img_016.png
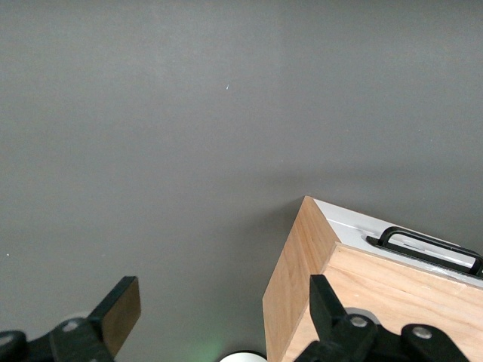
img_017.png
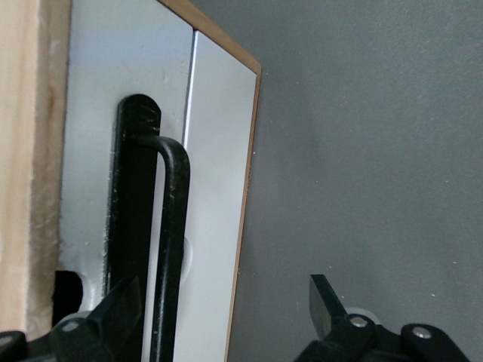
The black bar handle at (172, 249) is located 1.7 in from the end effector's fingertips.
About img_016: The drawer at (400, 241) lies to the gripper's right.
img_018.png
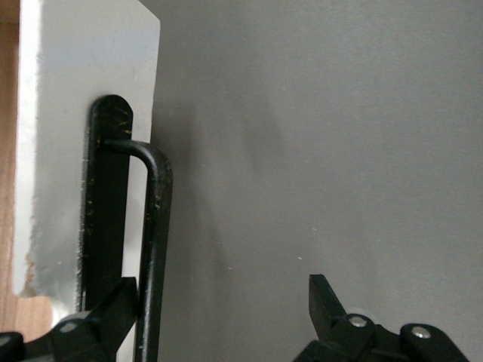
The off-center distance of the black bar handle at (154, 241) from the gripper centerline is 1.2 in left.
